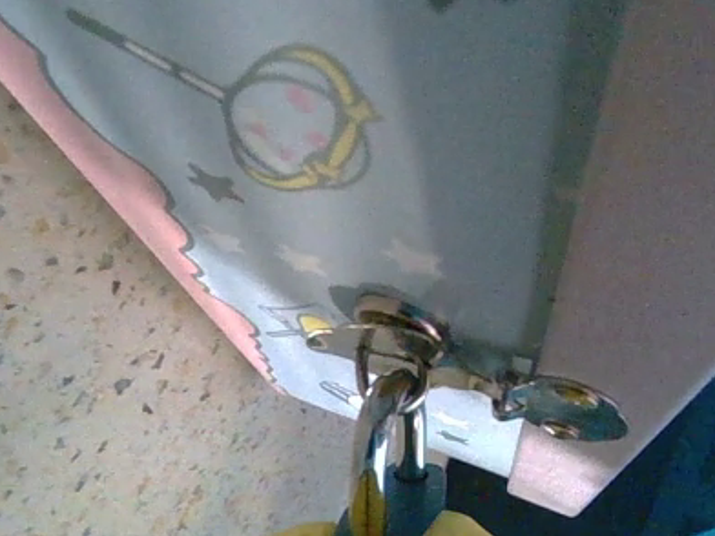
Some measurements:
How far back from the lens is the point at <186, 61>?
A. 6.0 cm B. 17.5 cm C. 10.3 cm D. 29.9 cm
Answer: A
How far off is the point at <402, 329> from whoever took this picture?
A. 8.7 cm B. 4.1 cm
Answer: A
What's the distance from my viewpoint to the point at <690, 458>?
A. 59.0 cm B. 38.8 cm C. 16.8 cm D. 25.5 cm
Answer: A
Which is the far one, the point at <329, 285> or the point at <487, 431>?
A. the point at <329, 285> B. the point at <487, 431>
Answer: B
What's the depth to the point at <321, 268>?
A. 4.1 cm B. 8.6 cm
Answer: B
From where this photo was taken, how far away is the point at <10, 358>?
A. 4.6 cm B. 2.2 cm C. 9.9 cm
Answer: C
